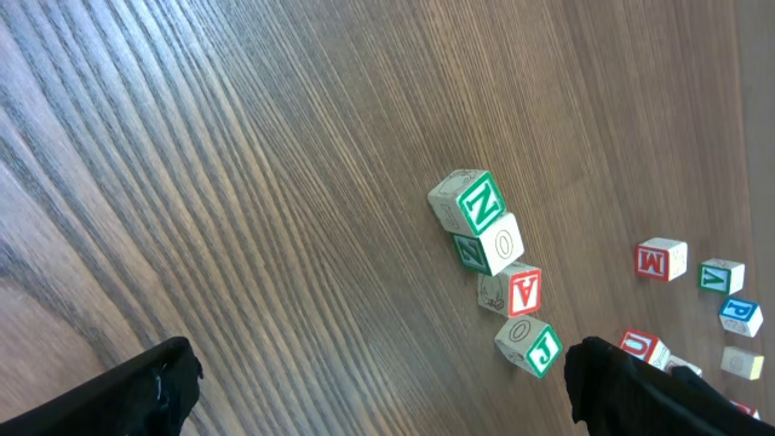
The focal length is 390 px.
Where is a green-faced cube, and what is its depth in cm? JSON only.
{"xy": [722, 273], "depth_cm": 42.0}
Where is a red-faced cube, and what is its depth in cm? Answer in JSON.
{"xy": [510, 290], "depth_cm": 25.1}
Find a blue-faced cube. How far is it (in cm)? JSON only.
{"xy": [741, 315], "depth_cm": 46.1}
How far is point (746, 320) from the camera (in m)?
0.455
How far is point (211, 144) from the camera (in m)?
0.186
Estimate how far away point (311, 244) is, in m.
0.216
